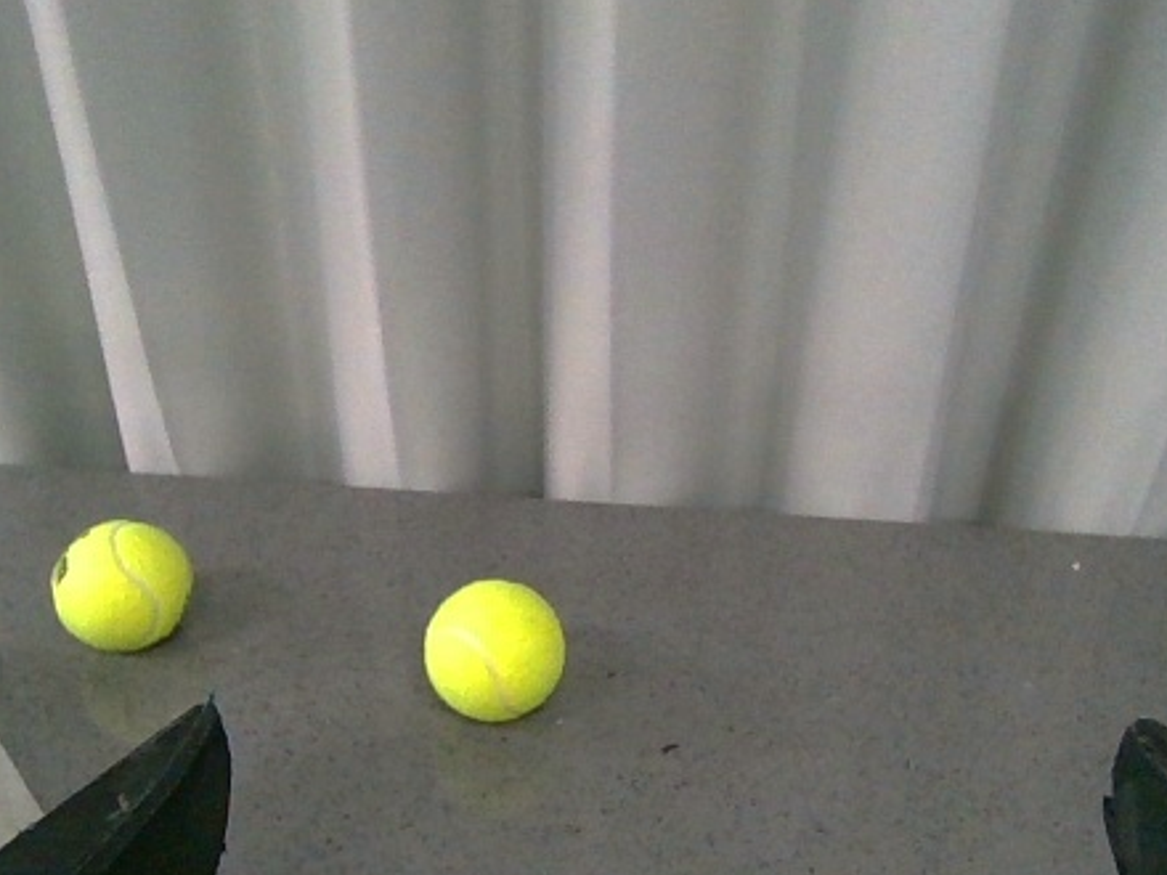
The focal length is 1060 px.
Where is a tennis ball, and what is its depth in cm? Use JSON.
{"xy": [125, 574], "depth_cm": 54.0}
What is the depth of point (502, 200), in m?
0.658
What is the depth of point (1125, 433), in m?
0.662
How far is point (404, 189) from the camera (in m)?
0.626
